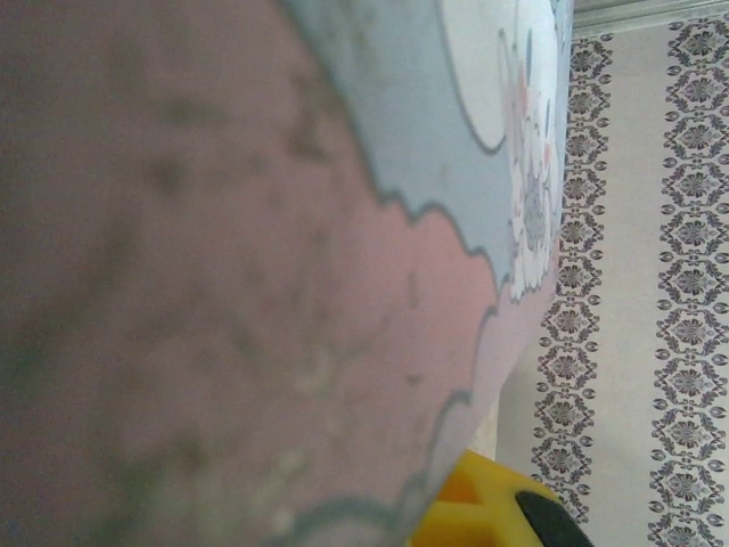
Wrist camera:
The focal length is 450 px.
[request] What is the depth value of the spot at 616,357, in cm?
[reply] The spot at 616,357 sits about 55.7 cm away.
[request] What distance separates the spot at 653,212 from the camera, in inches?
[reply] About 22.0 in.
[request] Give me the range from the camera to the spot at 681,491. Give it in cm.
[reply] 51.4 cm.
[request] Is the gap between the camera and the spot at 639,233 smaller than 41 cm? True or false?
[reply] False
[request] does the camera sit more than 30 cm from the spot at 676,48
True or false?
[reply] True
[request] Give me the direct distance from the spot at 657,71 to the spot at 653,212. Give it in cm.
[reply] I get 18.7 cm.
